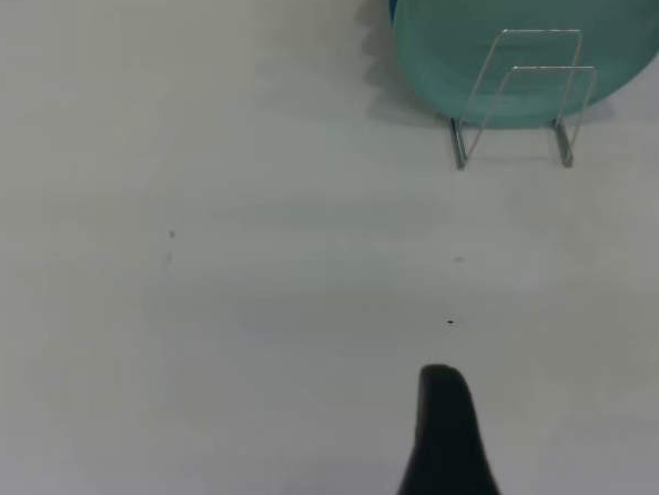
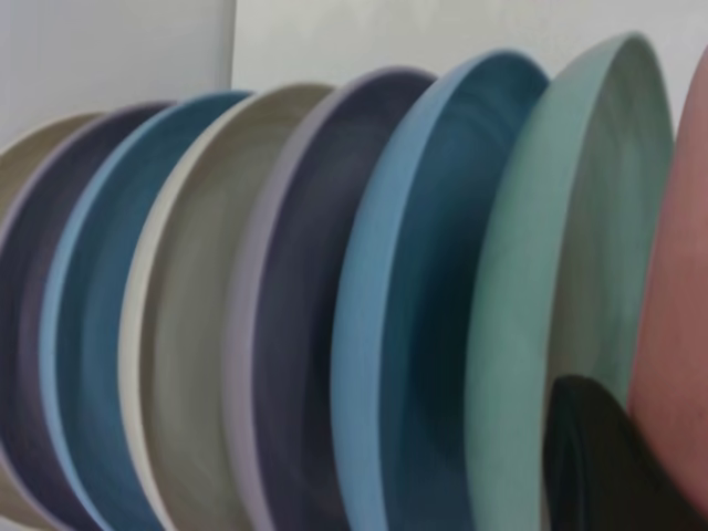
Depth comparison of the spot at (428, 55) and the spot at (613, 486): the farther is the spot at (428, 55).
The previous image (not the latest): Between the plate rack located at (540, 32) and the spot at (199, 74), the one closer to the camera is the plate rack located at (540, 32).
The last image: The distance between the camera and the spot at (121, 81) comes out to 39.1 centimetres.
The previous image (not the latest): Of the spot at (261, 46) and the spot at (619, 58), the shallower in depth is the spot at (619, 58).
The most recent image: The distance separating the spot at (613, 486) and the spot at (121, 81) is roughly 37.2 centimetres.
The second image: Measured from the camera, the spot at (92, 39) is 37.4 centimetres away.
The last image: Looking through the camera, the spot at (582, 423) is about 10.8 centimetres away.
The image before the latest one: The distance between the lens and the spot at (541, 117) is 55.2 centimetres.
